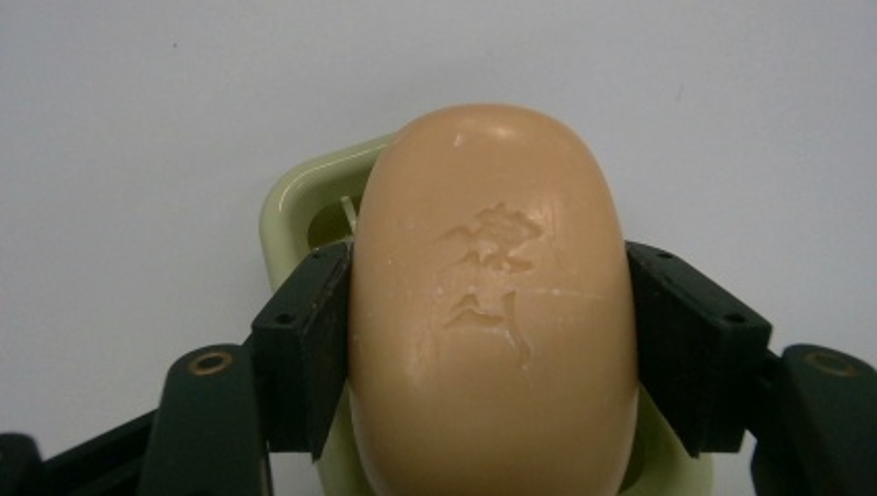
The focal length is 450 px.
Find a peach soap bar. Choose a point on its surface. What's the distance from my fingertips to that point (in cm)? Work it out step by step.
Where the fingertips would meet: at (476, 278), depth ≈ 11.4 cm
Peach soap bar: at (495, 383), depth ≈ 7.2 cm
Forward = object depth − fingertip depth = 7.2 − 11.4 = -4.2 cm
Right of the fingertips ≈ 0.0 cm
Down from the fingertips ≈ 1.4 cm
Distance = √(forward² + right² + down²) = √((-4.2)² + 0.0² + 1.4²) = 4.4 cm
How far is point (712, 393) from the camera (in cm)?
6.7
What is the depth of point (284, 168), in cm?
17.0
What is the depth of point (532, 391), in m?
0.072
